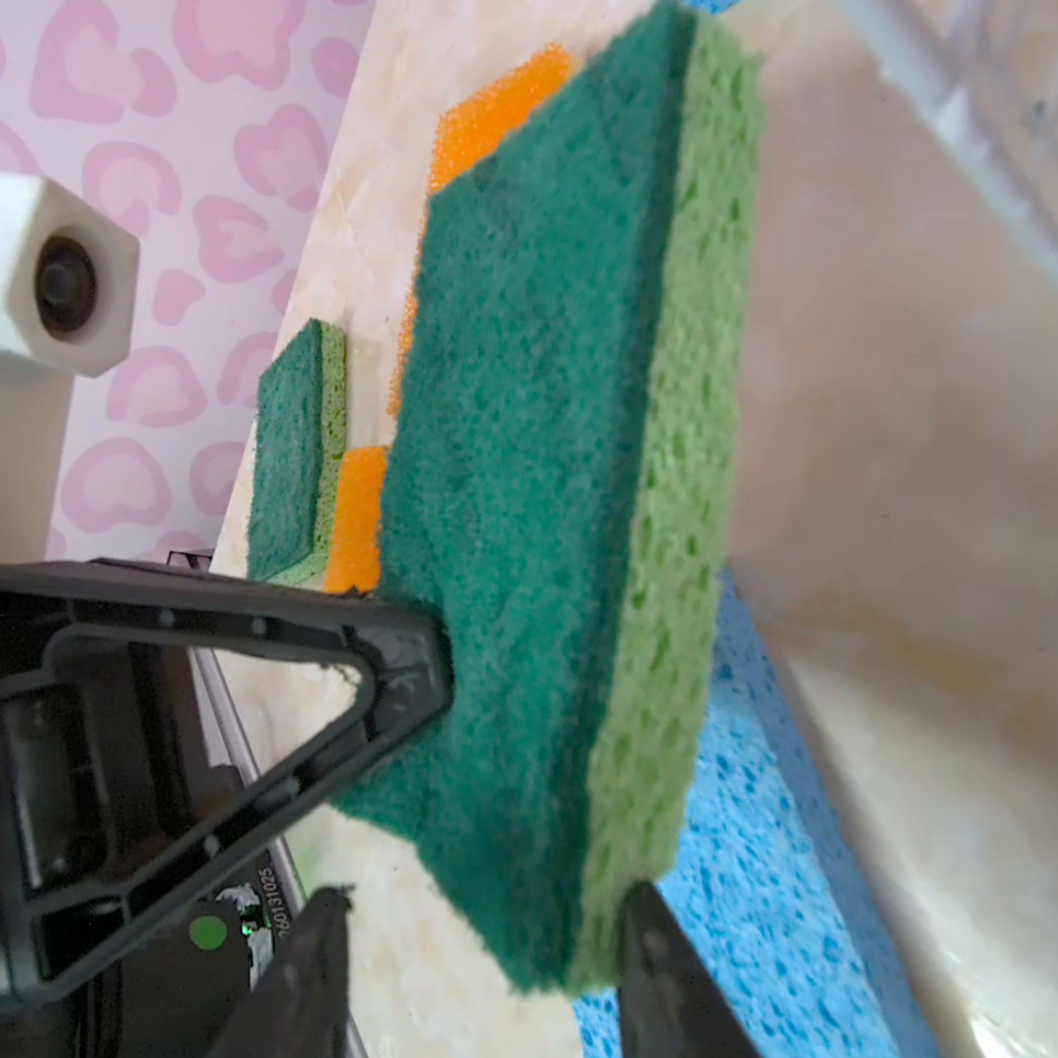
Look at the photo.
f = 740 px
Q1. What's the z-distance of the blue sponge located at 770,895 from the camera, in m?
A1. 0.142 meters.

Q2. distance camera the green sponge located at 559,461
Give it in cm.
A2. 9.4 centimeters.

